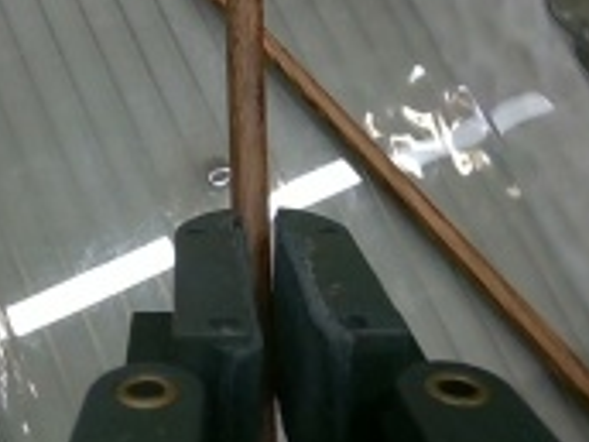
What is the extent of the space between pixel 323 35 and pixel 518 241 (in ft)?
0.254

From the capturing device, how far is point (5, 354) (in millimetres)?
176

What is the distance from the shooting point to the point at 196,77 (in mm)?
205

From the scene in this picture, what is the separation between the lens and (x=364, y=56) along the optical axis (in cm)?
21.4

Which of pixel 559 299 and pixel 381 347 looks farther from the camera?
pixel 559 299

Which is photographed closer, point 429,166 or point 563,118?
point 563,118

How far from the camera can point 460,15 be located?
0.203 m

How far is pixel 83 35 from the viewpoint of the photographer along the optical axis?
7.99 inches

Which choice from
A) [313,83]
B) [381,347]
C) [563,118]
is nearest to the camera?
[381,347]

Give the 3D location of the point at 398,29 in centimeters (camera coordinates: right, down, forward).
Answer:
(2.9, -5.5, 21.8)

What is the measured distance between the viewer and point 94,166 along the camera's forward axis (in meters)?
0.193

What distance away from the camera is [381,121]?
0.209 meters

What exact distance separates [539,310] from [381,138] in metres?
0.060

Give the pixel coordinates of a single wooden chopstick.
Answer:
(244, 66)

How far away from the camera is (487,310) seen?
0.198 metres

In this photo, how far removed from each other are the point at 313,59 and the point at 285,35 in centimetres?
1.1

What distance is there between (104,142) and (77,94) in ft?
0.053

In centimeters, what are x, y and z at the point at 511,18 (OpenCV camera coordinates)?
(5.1, -4.8, 18.5)
